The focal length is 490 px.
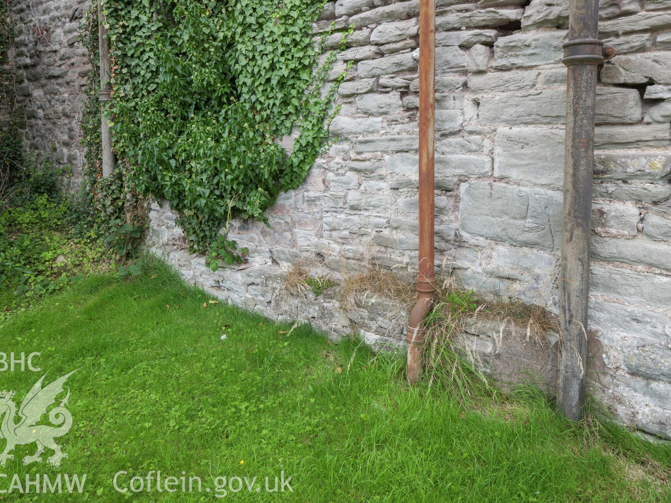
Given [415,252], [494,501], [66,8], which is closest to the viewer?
[494,501]

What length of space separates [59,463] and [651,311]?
3.30 metres

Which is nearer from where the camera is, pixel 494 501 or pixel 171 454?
pixel 494 501

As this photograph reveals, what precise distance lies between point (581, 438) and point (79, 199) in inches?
263

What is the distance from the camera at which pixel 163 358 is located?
12.5 ft

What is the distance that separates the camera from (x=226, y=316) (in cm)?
446

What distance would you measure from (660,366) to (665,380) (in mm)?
75

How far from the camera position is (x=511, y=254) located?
10.1 feet

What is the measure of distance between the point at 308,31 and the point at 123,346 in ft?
9.76

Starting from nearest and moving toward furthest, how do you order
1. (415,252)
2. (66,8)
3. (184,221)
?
(415,252), (184,221), (66,8)

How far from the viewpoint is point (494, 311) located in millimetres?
3045

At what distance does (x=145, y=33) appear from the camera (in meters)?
5.14

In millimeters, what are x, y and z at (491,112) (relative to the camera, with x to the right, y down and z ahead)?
(991, -884, 3061)

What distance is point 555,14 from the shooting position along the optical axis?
272 centimetres

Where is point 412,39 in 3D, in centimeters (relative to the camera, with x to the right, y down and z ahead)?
(54, -147, 337)

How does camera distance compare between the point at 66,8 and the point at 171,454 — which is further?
the point at 66,8

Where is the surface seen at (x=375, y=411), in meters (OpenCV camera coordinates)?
(0.24, 0.95, 2.88)

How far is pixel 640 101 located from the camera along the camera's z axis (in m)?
2.52

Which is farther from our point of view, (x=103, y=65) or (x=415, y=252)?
(x=103, y=65)

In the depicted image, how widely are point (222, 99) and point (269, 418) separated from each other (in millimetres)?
2958

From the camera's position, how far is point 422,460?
2498mm

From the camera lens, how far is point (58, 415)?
3.10 metres

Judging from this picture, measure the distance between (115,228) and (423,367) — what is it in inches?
165
